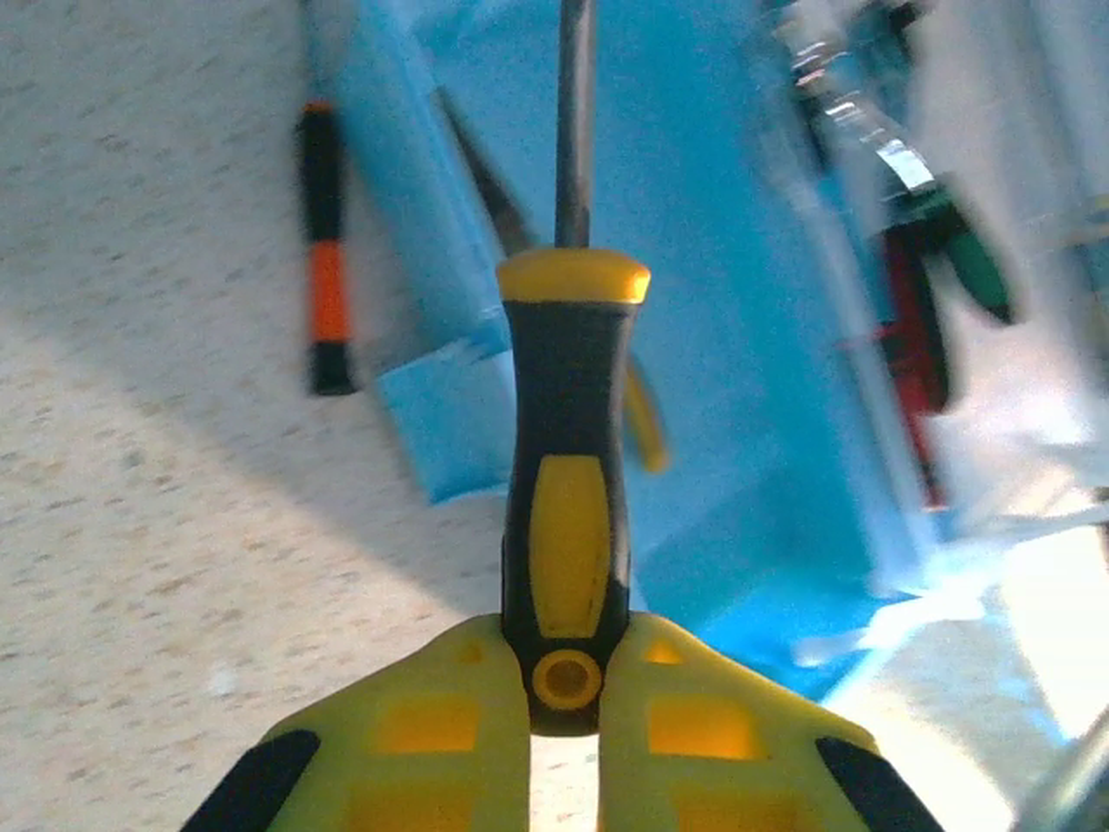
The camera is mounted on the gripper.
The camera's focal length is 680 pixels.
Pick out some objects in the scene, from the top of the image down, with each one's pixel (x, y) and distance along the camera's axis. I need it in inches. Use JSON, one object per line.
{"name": "orange black screwdriver", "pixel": [321, 160], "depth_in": 8.6}
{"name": "green handled tool", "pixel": [938, 227], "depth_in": 9.1}
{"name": "blue plastic bin", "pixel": [773, 519], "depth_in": 12.1}

